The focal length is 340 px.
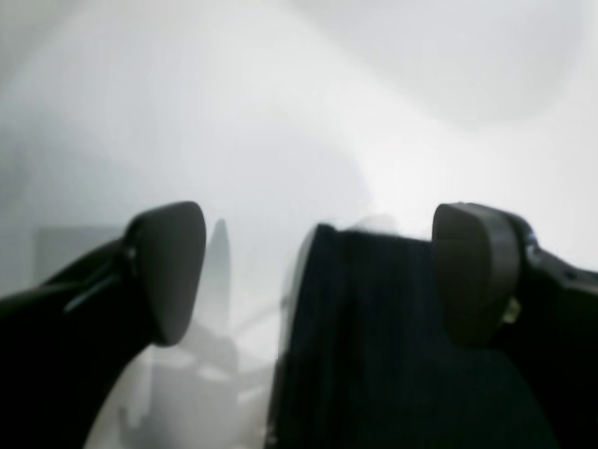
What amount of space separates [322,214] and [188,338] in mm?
76

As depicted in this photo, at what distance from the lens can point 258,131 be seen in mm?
146

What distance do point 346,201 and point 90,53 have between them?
0.12 metres

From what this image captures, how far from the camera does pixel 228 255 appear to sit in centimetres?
14.5

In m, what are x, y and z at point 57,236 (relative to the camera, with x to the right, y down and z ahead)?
(-0.098, 0.005, 0.145)

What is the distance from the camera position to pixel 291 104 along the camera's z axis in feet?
0.48

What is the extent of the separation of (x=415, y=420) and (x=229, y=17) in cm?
19.0

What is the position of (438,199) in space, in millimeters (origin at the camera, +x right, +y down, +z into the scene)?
(61, -11, 145)

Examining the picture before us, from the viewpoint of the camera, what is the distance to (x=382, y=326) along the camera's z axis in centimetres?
14.2

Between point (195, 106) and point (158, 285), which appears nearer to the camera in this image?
point (158, 285)

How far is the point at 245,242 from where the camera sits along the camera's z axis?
145 millimetres

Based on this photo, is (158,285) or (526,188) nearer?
(158,285)

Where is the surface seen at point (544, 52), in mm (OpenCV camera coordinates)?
(112, -79, 146)

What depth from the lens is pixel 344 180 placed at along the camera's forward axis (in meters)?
0.14

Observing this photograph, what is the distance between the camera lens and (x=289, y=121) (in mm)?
146

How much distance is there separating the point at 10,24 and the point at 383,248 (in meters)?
0.18

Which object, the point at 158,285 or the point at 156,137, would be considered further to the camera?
the point at 156,137

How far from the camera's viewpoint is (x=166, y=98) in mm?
147

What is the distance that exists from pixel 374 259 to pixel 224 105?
3.58 inches

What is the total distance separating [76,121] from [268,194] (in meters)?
0.08

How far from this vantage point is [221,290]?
144 mm
